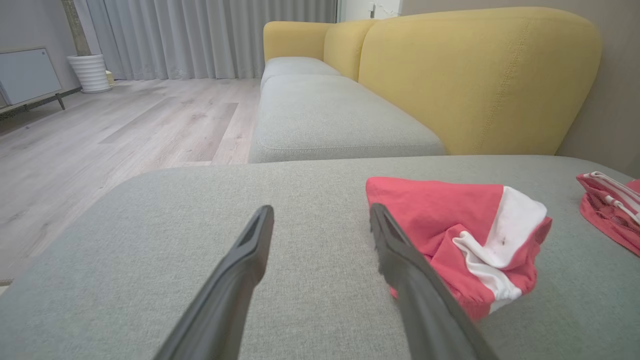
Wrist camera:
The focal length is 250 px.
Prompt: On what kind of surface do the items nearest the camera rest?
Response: They rest on a grey, fabric-covered seat cushion.

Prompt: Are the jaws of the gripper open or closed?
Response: The jaws of the gripper are open.

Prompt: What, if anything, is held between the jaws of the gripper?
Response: Nothing

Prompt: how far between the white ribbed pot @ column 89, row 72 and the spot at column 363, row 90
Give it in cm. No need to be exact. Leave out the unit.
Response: 302

